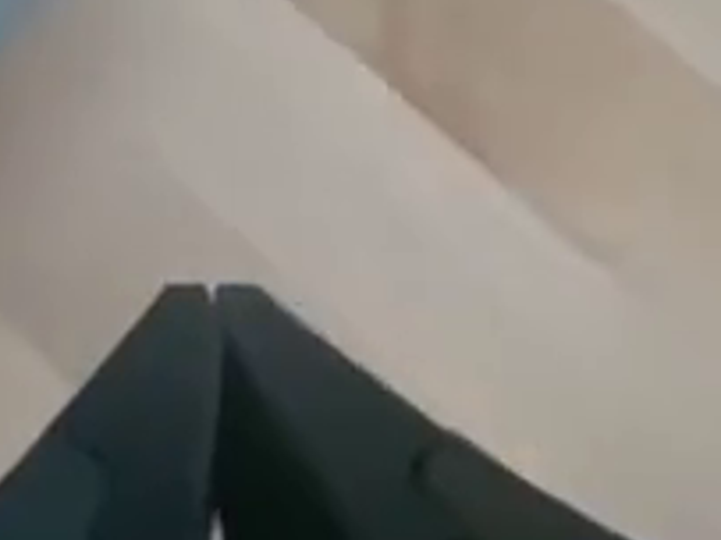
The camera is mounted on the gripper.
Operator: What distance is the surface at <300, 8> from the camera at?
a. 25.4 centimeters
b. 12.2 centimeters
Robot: a. 25.4 centimeters
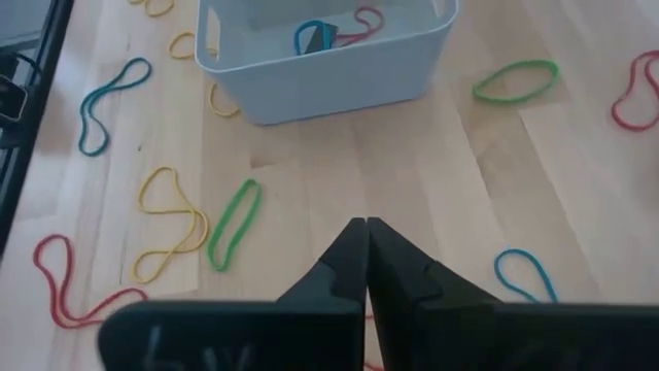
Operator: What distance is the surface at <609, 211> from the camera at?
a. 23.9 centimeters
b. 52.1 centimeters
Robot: a. 23.9 centimeters
